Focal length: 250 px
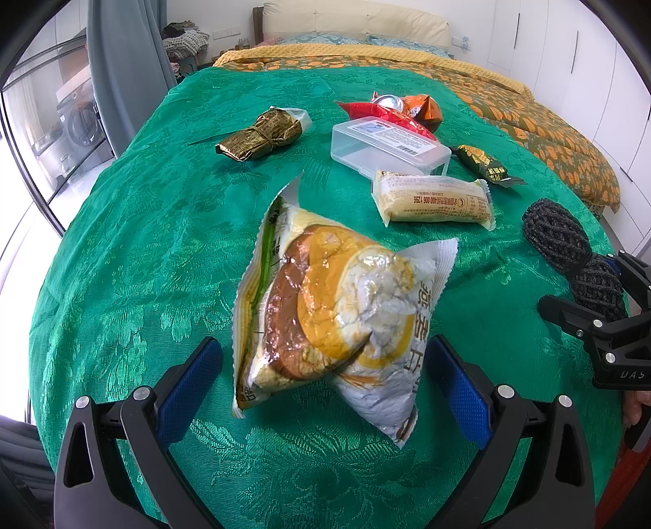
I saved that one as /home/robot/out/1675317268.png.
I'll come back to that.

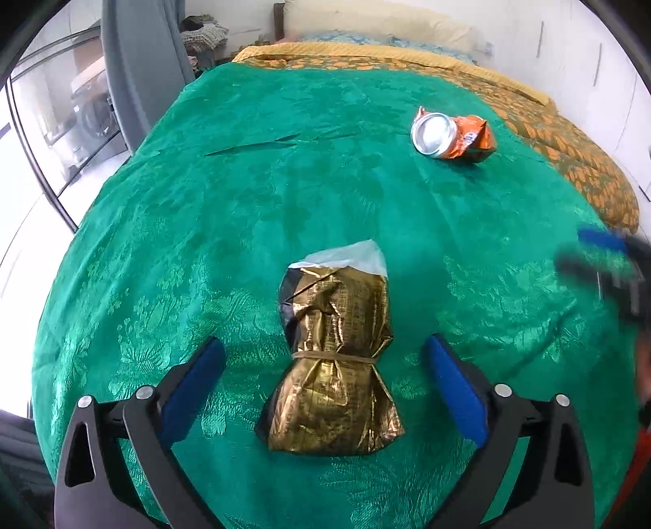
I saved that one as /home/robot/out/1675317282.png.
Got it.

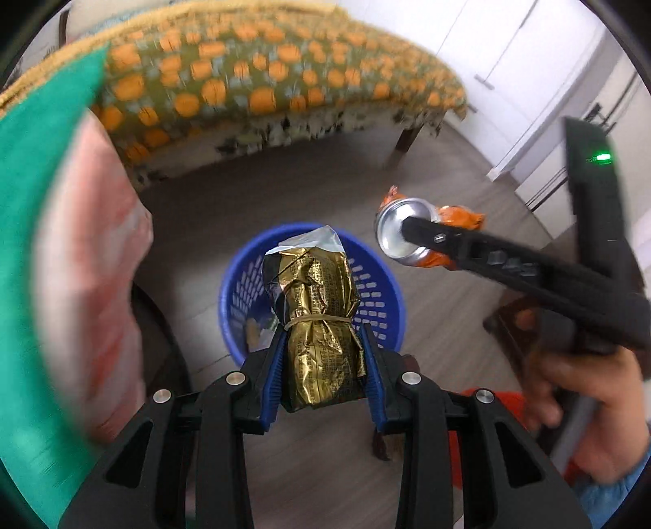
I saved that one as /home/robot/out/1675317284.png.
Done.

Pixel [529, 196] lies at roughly 126.4 centimetres from the camera.
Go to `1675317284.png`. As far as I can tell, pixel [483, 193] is 113.0 centimetres from the camera.
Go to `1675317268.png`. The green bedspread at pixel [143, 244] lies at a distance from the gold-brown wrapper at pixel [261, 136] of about 13.8 centimetres.
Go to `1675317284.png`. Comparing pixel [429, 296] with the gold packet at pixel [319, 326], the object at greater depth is pixel [429, 296].
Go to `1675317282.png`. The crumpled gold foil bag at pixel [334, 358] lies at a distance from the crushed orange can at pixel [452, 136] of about 22.2 centimetres.
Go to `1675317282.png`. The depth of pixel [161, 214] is 16.9 centimetres.
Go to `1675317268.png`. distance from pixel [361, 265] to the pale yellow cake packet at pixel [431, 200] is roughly 9.9 centimetres
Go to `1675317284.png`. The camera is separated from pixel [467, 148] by 131.7 centimetres.
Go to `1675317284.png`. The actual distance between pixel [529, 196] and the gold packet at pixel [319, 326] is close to 195.0 centimetres.
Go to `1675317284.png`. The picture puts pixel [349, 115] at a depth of 61.1 centimetres.
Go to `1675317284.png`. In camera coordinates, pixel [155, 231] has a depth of 56.4 centimetres.
